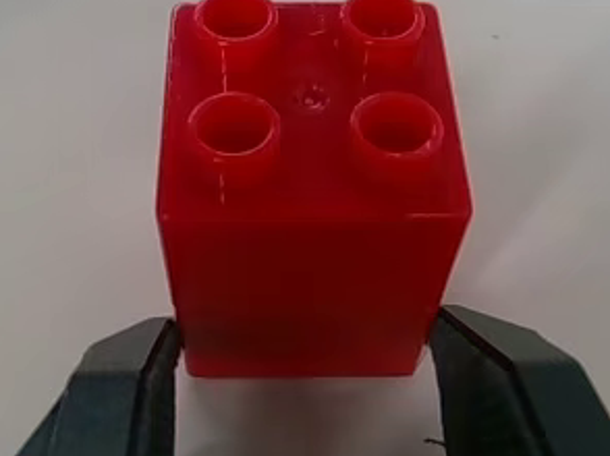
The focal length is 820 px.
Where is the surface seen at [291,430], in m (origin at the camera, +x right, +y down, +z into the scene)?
(-0.002, 0.027, 0.109)

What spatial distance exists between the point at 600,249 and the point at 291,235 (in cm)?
6.8

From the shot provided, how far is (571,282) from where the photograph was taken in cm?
12.5

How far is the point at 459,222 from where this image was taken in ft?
0.261

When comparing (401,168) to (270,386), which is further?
(270,386)

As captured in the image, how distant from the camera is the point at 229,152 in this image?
85 millimetres

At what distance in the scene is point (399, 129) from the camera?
8.5cm

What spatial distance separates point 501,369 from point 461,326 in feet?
0.046

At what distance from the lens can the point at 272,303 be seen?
92mm

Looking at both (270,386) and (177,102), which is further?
(270,386)

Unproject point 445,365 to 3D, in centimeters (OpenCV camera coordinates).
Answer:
(1.6, 1.6, 9.3)

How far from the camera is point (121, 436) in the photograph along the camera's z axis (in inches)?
2.62

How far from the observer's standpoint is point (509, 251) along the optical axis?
0.128m

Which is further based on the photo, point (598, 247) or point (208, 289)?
point (598, 247)

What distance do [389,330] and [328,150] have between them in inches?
0.99

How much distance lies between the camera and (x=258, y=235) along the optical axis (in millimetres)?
80

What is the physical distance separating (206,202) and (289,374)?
4.0 centimetres

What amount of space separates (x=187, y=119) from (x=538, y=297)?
64mm

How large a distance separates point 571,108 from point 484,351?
3.12 inches

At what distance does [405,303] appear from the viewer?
0.092 metres

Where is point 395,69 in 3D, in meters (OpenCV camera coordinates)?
(0.010, -0.017, 0.090)
